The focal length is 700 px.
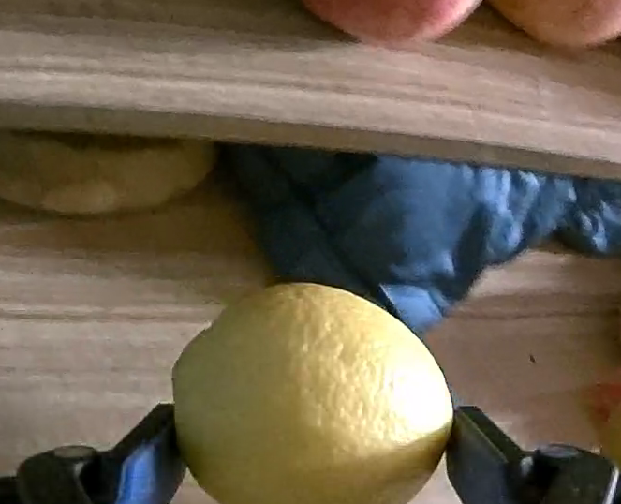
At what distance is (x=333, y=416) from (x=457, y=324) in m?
0.136

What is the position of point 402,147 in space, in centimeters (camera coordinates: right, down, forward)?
(2.6, -2.9, 19.3)

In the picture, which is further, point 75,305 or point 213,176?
point 213,176

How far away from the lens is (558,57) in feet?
0.747

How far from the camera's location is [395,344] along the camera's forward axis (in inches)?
5.12

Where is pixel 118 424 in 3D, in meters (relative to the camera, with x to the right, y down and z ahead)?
(-0.055, 0.049, 0.190)

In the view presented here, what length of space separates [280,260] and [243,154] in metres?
0.036

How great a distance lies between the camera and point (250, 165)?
0.216 meters

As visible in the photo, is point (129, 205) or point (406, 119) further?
point (129, 205)

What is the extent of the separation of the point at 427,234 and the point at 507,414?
0.074 m

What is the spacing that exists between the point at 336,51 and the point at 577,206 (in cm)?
11.4

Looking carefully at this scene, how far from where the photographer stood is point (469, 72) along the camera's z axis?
207mm

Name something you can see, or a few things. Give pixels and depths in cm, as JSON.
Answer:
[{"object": "yellow lemon", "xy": [310, 407], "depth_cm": 11.8}, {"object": "flat tan fruit", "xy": [55, 166], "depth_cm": 19.1}]

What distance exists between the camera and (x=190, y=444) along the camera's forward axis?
12.6 centimetres

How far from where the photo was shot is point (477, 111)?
7.89 inches

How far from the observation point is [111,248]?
0.213m

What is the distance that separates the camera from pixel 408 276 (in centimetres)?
22.0

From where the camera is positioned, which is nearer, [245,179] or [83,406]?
[83,406]
